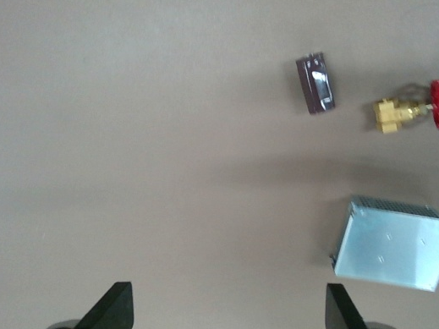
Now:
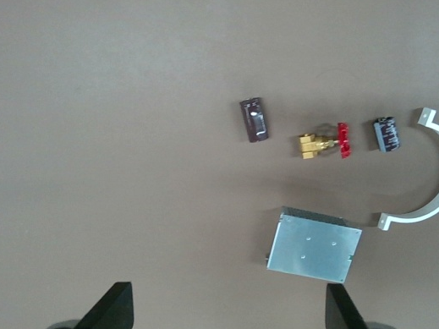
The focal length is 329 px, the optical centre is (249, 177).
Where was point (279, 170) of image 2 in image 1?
[348, 149]
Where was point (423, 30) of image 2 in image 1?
out of view
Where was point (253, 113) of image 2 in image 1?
[315, 74]
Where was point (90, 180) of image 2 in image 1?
[111, 173]
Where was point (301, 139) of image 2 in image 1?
[380, 107]
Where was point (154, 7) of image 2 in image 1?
out of view
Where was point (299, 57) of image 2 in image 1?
out of view
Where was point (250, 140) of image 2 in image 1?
[311, 112]
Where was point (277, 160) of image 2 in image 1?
[346, 136]
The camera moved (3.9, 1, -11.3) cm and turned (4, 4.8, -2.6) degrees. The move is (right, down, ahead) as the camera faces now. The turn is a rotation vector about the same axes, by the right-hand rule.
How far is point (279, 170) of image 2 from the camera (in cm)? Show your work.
In image 1: (348, 149)
Lens distortion: small
With the camera's turn undone = (348, 149) rotated by (-4, -4.8, 2.6) degrees = (319, 176)
Disparity in x = 319 − 279 = 40 px
Pixels from centre = 319 − 249 = 70 px
Depth = (focal length × move right − pixels from centre × move ahead) ÷ disparity = (329 × 3.9 − 70 × (-11.3)) ÷ 40 = (1283.1 − (-791)) ÷ 40 = 2074.1 ÷ 40 = 51.9 cm
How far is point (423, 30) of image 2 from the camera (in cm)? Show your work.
In image 1: out of view, so can't triangulate
Depth by eye ≈ 46.6 cm
